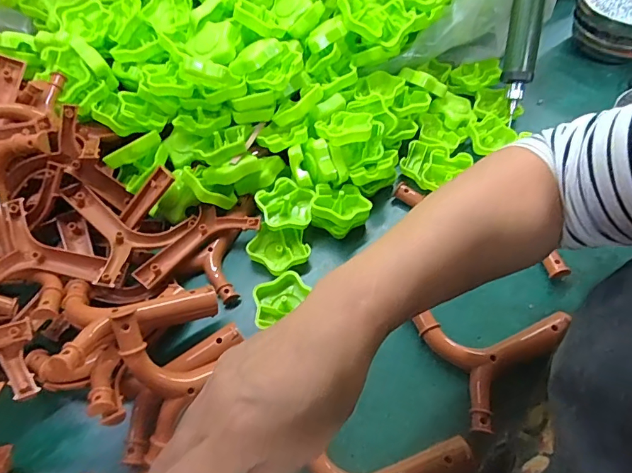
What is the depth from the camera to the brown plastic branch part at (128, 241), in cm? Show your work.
Edge pixels: (100, 285), (193, 218)
Actual size parallel to the image plane ≈ 13.0 cm
Size in pixels = √((193 - 100)² + (285 - 218)²) = 115 px
Focal length ≈ 430 px
Depth = focal length × actual size / size in pixels = 430 × 13.0 / 115 = 48.6 cm
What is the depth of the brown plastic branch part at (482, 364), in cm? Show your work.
Edge pixels: (412, 320), (571, 320)
Actual size parallel to the image plane ≈ 15.5 cm
Size in pixels = 571 - 412 = 159 px
Depth = focal length × actual size / size in pixels = 430 × 15.5 / 159 = 41.9 cm
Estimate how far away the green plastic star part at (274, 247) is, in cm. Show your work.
Edge pixels: (245, 249), (311, 249)
Actual size parallel to the image plane ≈ 7.5 cm
Size in pixels = 311 - 245 = 66 px
Depth = focal length × actual size / size in pixels = 430 × 7.5 / 66 = 48.9 cm
